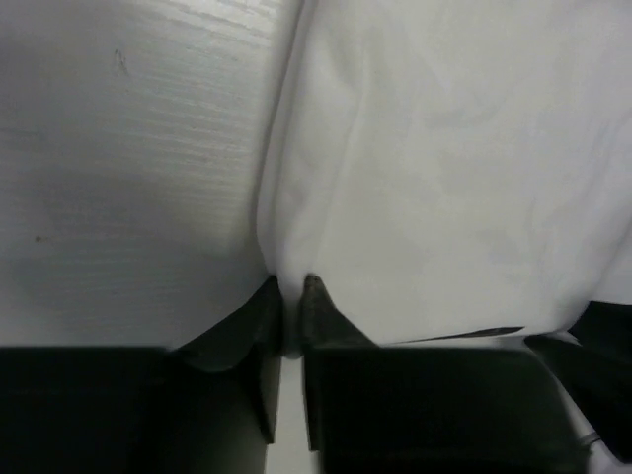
Input: Tell me if pixel (99,173) is farther away than pixel (533,146).
Output: No
Input: How far is the t-shirt near (444,178) from where the picture was taken in centimetres?
Output: 16.3 centimeters
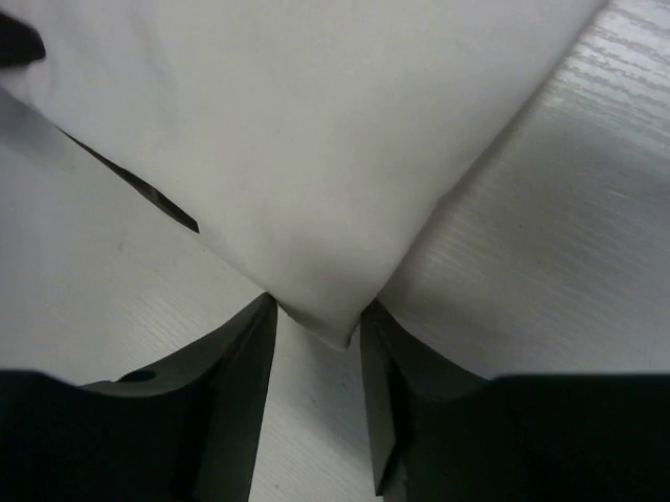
Input: Tell me if pixel (584,81) is farther away than the t-shirt near (314,136).
Output: No
Input: How far is pixel (453,292) from where the picture was taken in centimetres?
Output: 13.3 centimeters
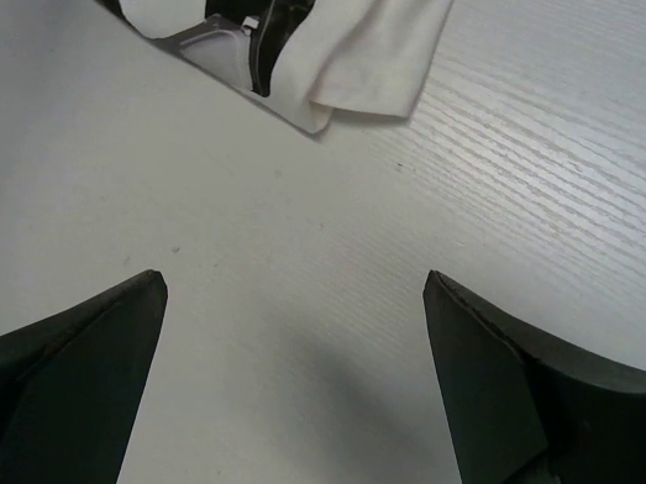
Input: Tell me if pixel (125,104) is farther away than pixel (536,446).
Output: Yes
Input: How far is pixel (479,424) from where the picture was taken in centimetres?
Output: 10.5 centimeters
